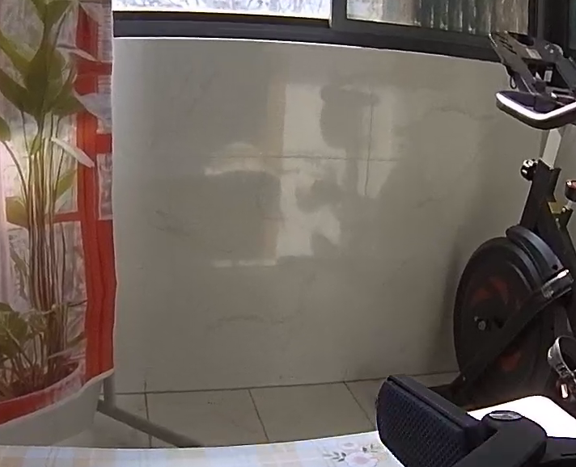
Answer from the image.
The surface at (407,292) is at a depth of 1.805 metres.
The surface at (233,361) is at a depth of 1.710 metres.
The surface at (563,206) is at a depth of 1.325 metres.
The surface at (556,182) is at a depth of 1.371 metres.
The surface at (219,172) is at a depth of 1.563 metres.
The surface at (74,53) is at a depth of 1.132 metres.
